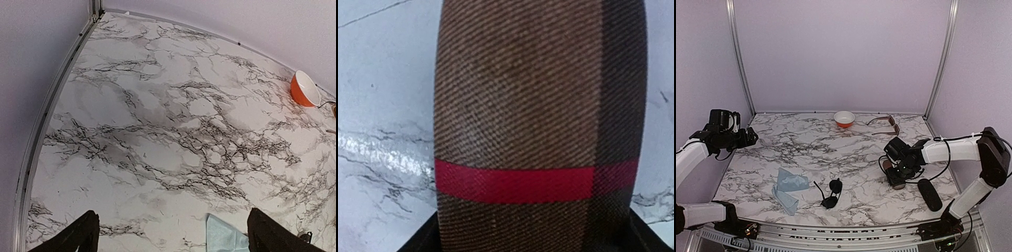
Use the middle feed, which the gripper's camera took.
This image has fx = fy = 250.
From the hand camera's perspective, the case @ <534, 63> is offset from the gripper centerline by 6.7 centimeters up.
